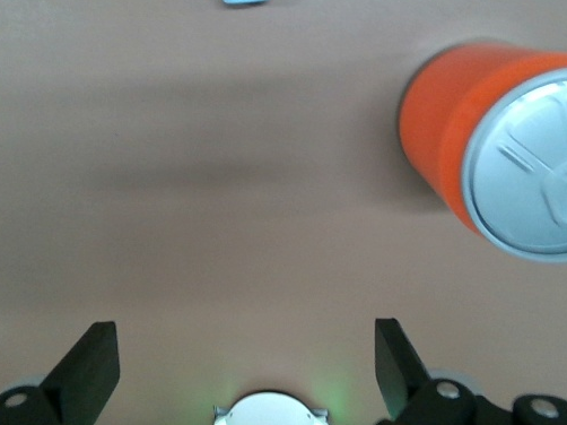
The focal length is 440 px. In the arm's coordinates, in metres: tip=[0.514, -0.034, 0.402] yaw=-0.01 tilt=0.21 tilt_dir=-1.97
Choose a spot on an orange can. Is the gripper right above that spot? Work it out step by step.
Orange can: pixel (520, 133)
Spot straight below the gripper: (290, 114)
Error right in the image ≈ 0.190 m
Error up in the image ≈ 0.024 m, after correcting for the viewing angle (in raw pixels, the point is below the landing spot)
Image right, in the arm's axes = (cos(yaw), sin(yaw)) = (cos(-0.01), sin(-0.01)) = (1.000, -0.010)
Image up, in the arm's axes = (-sin(yaw), cos(yaw)) = (0.010, 1.000)
Move = error right * image right + error up * image up = 0.190 * (1.000, -0.010) + 0.024 * (0.010, 1.000) = (0.190, 0.022) m
Target = tip + move = (0.514, -0.034) + (0.190, 0.022) = (0.704, -0.012) m
Length of the move = sqrt(0.190^2 + 0.022^2) = 0.191 m
Lined up (within 0.02 m)? 0.191 >= 0.02, so no
